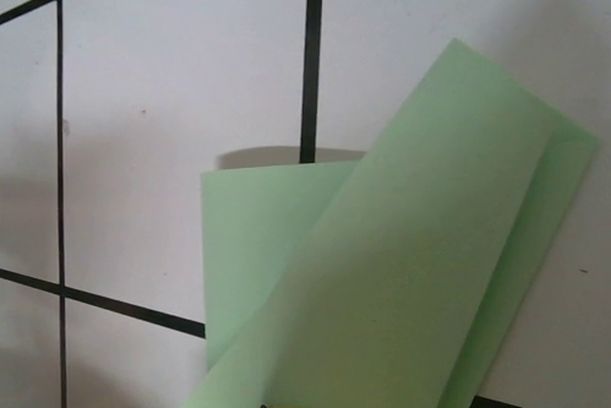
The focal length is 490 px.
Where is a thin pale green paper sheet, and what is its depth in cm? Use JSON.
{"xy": [355, 337], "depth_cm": 8.4}
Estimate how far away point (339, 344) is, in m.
0.09
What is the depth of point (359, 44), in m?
0.09
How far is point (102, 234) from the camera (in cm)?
15.2
